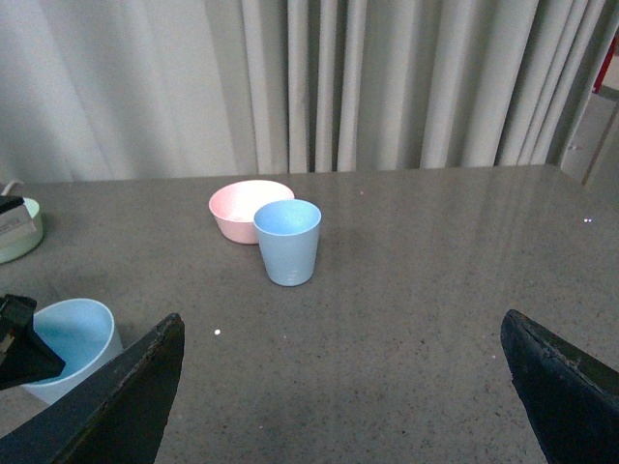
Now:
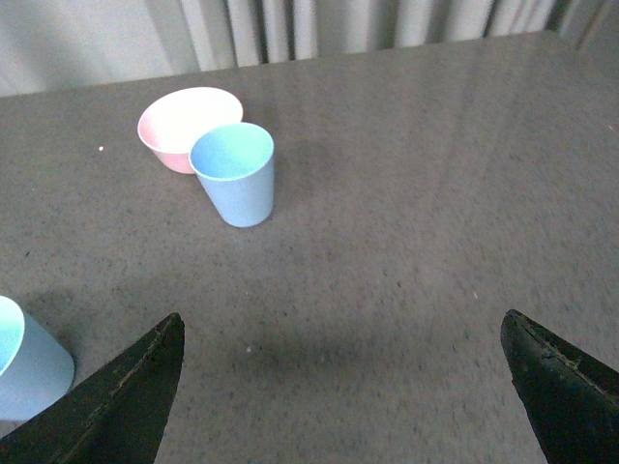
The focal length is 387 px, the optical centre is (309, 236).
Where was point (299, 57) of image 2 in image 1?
[340, 170]
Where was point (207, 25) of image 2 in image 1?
[271, 139]
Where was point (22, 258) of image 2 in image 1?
[96, 294]
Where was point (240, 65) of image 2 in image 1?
[291, 172]
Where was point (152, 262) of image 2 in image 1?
[205, 306]
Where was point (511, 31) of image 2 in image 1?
[517, 163]
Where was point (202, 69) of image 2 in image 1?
[261, 172]
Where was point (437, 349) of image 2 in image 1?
[459, 398]
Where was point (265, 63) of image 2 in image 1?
[312, 172]
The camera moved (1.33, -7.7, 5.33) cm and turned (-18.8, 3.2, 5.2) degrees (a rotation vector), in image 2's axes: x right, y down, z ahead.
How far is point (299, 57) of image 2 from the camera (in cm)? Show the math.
Same point in image 1: (340, 170)
Lens distortion: small
With the camera's turn undone = (340, 170) rotated by (18.8, -3.2, -5.2) degrees = (307, 25)
Parallax in y = 25 - 57 = -32 px
Pixels from centre = 25 - 236 = -211 px
Depth = (focal length · move down - pixels from centre · move ahead) / parallax = (387 · (-7.7) - (-211) · 5.33) / (-32) = (-2979.9 - (-1124.63)) / (-32) = -1855.27 / (-32) = 58.0 cm
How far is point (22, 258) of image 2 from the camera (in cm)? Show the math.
Same point in image 1: (96, 294)
Lens distortion: small
With the camera's turn undone = (96, 294) rotated by (18.8, -3.2, -5.2) degrees = (68, 187)
Parallax in y = 187 - 258 = -71 px
Pixels from centre = 187 - 236 = -49 px
Depth = (focal length · move down - pixels from centre · move ahead) / parallax = (387 · (-7.7) - (-49) · 5.33) / (-71) = (-2979.9 - (-261.17)) / (-71) = -2718.73 / (-71) = 38.3 cm
